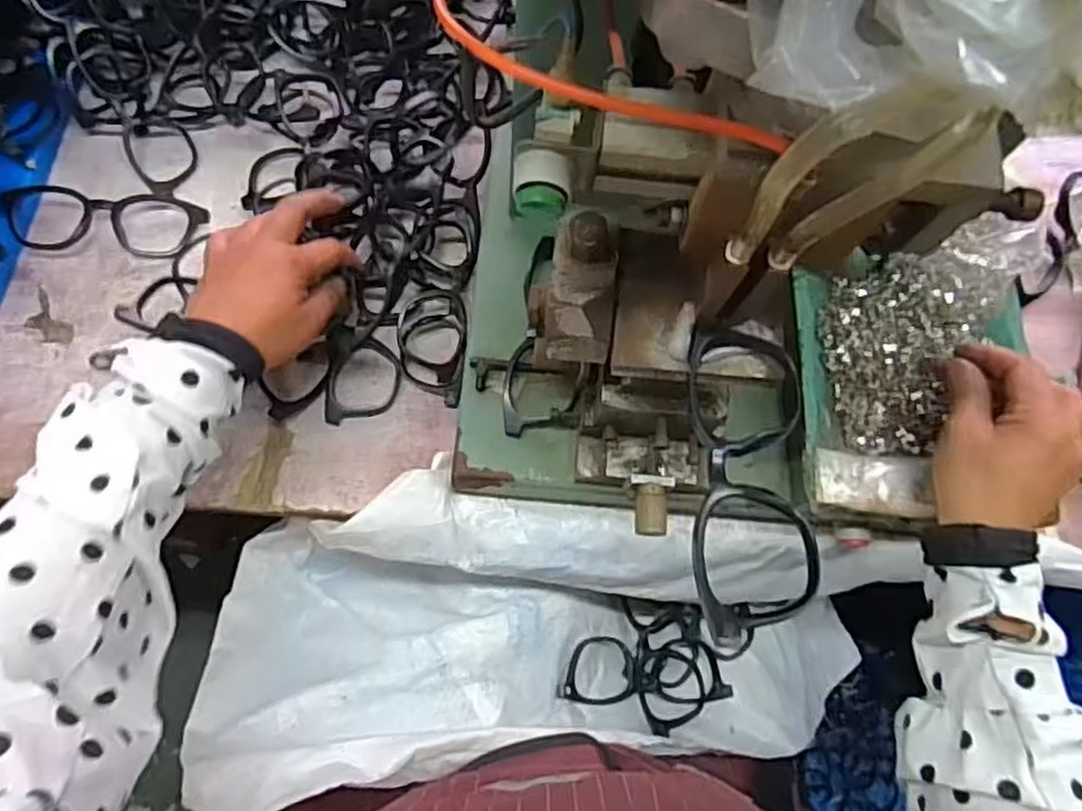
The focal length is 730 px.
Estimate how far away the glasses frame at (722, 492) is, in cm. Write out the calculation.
Opposite edges: (722, 324), (730, 660)
Physical span ≈ 14.0 cm
Span in pixels = √((730 - 722)² + (660 - 324)²) = 336 px
Distance from the camera = focal length · physical span / span in pixels = 730 · 14.0 / 336 = 30.4 cm
